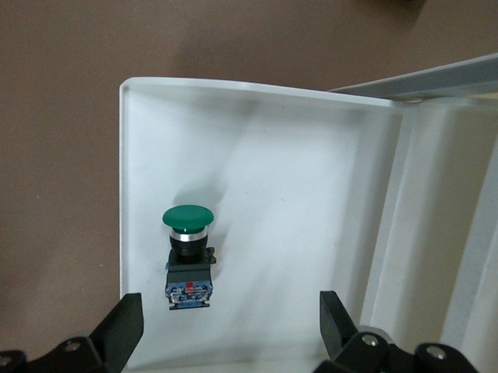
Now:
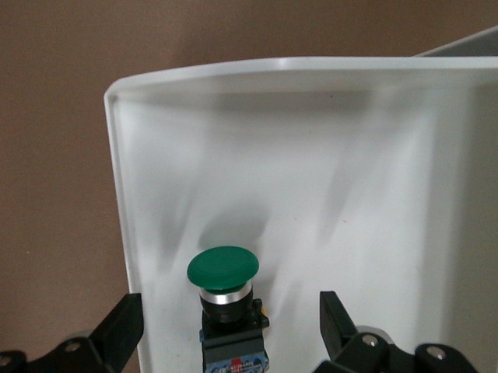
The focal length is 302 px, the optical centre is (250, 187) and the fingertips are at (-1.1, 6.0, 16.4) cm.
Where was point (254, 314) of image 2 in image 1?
[207, 255]
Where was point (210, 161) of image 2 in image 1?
[190, 142]
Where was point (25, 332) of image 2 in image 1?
[26, 260]
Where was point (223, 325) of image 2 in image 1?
[183, 257]
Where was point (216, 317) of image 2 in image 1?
[179, 251]
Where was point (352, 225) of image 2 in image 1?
[289, 204]
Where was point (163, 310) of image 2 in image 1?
[141, 245]
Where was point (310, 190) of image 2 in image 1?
[260, 174]
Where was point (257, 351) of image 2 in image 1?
[205, 280]
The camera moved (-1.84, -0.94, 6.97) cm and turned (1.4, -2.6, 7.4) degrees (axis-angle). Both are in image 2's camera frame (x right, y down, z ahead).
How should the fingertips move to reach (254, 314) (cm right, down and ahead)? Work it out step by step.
Match in image 1: (207, 255)
Lens distortion: small
Corrected for the turn = (207, 255) rotated by (-1.4, 2.6, -7.4) degrees = (230, 267)
Parallax in y = 267 - 314 = -47 px
Pixels from centre = 267 - 187 = 80 px
Depth = (focal length * move down - pixels from centre * move ahead) / parallax = (302 * (-0.94) - 80 * 6.97) / (-47) = (-283.88 - 557.6) / (-47) = -841.48 / (-47) = 17.9 cm
Right of the camera = (x - centre x) * depth / focal length = (254 - 250) * 17.9 / 302 = 0.2 cm
Down from the camera = (y - centre y) * depth / focal length = (314 - 187) * 17.9 / 302 = 7.5 cm
From the fingertips = (right, down, depth) - fingertips = (0.2, 7.5, 17.9) - (-1.1, 6.0, 16.4) = (1.3, 1.5, 1.5) cm
Is that point where the fingertips would close? maybe
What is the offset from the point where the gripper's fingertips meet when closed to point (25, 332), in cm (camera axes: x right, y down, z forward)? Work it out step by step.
Match in image 1: (26, 260)
Lens distortion: small
Corrected for the turn = (26, 260) rotated by (-1.4, 2.6, -7.4) degrees = (56, 292)
Parallax in y = 292 - 332 = -40 px
Pixels from centre = 292 - 187 = 105 px
Depth = (focal length * move down - pixels from centre * move ahead) / parallax = (302 * (-0.94) - 105 * 6.97) / (-40) = (-283.88 - 731.85) / (-40) = -1015.73 / (-40) = 25.4 cm
Right of the camera ~ -19.2 cm
Down from the camera ~ 12.4 cm
From the fingertips = (right, down, depth) - fingertips = (-19.2, 12.4, 25.4) - (-1.1, 6.0, 16.4) = (-18.1, 6.4, 9.0) cm
Is that point where the fingertips would close? no
